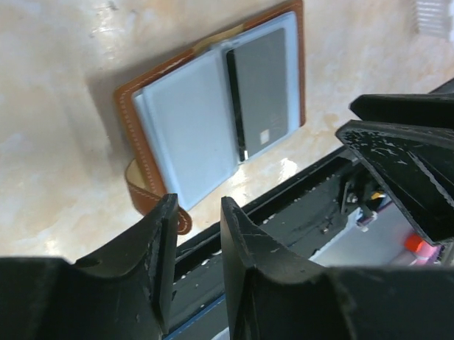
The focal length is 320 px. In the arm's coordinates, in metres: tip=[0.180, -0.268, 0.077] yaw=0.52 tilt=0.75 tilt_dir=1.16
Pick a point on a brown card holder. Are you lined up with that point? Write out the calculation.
Brown card holder: at (144, 181)
Where the gripper would land if lowered vertically: (142, 163)
Offset right in the image ≈ 0.003 m
Offset up in the image ≈ -0.015 m
Image right, in the arm's axes = (cos(yaw), sin(yaw)) = (cos(0.52), sin(0.52)) = (0.868, 0.497)
Image up, in the arm's axes = (-sin(yaw), cos(yaw)) = (-0.497, 0.868)
Move = offset right · image right + offset up · image up = 0.003 · (0.868, 0.497) + (-0.015) · (-0.497, 0.868) = (0.010, -0.012) m
Target = tip + move = (0.180, -0.268) + (0.010, -0.012) = (0.190, -0.280) m
Length of the move = √(0.010² + (-0.012)²) = 0.016 m
Lined up (within 0.02 m)? 0.016 < 0.02, so yes
